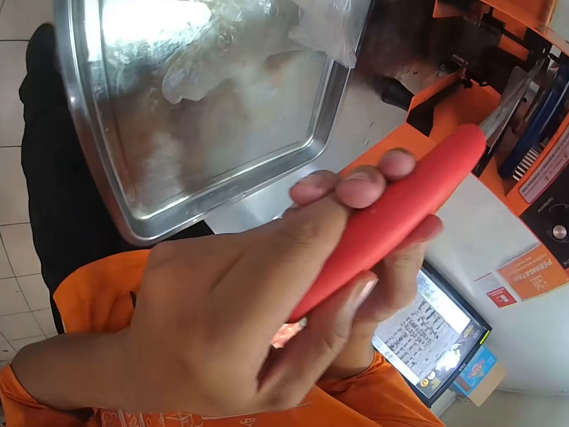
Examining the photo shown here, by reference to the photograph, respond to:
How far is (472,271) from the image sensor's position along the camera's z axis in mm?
922

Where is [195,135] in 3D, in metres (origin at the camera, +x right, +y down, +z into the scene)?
(-0.069, -0.059, 0.187)

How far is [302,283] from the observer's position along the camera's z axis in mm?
80

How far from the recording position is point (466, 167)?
101 millimetres

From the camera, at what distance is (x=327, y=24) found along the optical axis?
14.8cm

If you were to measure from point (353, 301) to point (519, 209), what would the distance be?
0.294 metres

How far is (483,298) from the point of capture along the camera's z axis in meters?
0.891

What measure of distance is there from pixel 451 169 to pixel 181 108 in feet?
0.560

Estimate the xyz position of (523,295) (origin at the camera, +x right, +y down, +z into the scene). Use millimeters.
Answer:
(913, 337, 653)

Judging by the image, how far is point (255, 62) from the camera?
0.172 meters

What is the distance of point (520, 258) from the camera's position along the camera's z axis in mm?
608

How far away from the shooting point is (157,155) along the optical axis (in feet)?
0.577

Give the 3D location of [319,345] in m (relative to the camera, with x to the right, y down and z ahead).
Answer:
(0.013, 0.050, 0.090)

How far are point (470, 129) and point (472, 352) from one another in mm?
1328

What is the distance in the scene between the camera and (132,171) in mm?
168

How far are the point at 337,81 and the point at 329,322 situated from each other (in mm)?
243
